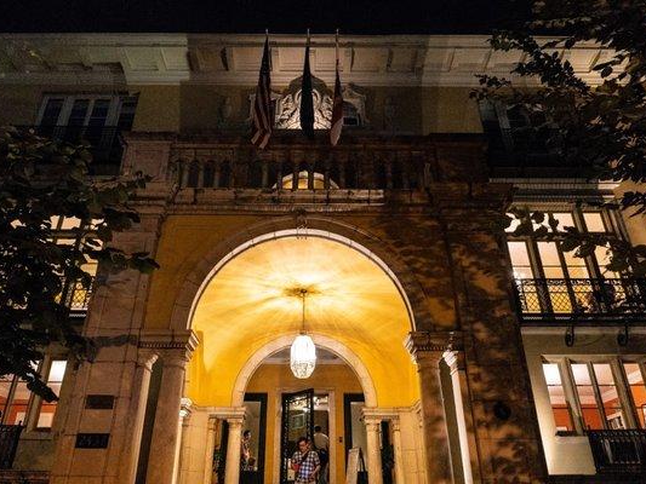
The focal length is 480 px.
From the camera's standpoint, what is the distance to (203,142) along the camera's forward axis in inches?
455

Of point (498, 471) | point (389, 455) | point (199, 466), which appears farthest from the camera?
point (389, 455)

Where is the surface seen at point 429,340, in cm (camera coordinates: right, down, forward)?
(210, 195, 948)

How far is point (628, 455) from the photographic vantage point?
10.6 meters

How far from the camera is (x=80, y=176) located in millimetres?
5555

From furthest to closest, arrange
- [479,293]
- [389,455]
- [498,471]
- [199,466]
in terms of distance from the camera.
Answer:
[389,455] → [199,466] → [479,293] → [498,471]

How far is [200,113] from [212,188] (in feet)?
16.4

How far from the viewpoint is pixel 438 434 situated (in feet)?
28.8

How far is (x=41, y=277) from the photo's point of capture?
5.08 m

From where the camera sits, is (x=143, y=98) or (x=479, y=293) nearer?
(x=479, y=293)

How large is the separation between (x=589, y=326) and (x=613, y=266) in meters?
7.23

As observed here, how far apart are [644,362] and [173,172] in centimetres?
1203

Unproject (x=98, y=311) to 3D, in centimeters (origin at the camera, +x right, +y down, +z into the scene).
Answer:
(-458, 143, 963)

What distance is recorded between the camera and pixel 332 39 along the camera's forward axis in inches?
588

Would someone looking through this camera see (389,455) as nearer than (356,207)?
No

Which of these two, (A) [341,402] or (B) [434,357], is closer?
(B) [434,357]

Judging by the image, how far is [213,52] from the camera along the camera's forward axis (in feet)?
49.6

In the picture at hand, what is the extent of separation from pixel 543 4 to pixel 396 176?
602cm

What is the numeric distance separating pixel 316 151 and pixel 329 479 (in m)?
12.2

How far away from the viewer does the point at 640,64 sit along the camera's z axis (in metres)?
5.62

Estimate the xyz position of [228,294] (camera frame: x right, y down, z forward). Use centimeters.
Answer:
(-257, 143, 1287)

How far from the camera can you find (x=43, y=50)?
15131mm

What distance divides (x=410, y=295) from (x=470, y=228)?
2160mm
